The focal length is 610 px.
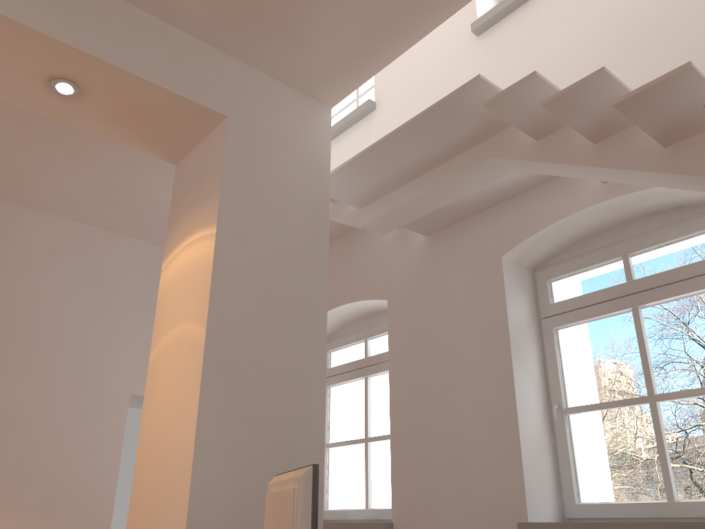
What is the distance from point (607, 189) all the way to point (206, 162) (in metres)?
2.30

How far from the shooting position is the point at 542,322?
160 inches

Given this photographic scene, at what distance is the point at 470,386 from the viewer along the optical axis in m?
3.97

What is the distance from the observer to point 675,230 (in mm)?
3536

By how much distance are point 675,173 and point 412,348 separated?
2.33 metres

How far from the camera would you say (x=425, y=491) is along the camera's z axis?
404cm

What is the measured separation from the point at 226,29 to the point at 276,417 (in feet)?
6.61

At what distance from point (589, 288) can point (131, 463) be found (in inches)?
236

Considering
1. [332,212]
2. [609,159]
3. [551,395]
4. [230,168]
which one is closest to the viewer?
[609,159]

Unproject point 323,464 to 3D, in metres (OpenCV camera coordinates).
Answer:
(-0.14, 0.98, 2.99)

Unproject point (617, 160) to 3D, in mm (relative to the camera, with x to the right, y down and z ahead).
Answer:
(1220, -476, 2806)

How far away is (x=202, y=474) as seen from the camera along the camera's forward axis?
2.58 metres

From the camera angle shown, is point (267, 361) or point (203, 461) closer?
point (203, 461)

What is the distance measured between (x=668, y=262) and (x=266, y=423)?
4068mm

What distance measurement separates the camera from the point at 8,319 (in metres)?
4.70

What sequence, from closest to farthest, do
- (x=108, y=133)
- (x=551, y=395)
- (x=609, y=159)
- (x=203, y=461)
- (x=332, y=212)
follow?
(x=203, y=461) → (x=609, y=159) → (x=108, y=133) → (x=551, y=395) → (x=332, y=212)

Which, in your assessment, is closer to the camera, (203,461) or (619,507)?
(203,461)

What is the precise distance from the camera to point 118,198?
4905 millimetres

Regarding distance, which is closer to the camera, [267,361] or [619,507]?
[267,361]

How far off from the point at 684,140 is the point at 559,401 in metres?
1.86

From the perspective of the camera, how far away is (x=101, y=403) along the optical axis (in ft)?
16.3

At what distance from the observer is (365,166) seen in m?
3.75

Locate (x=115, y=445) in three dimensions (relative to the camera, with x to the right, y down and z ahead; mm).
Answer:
(-1916, 1460, 4931)
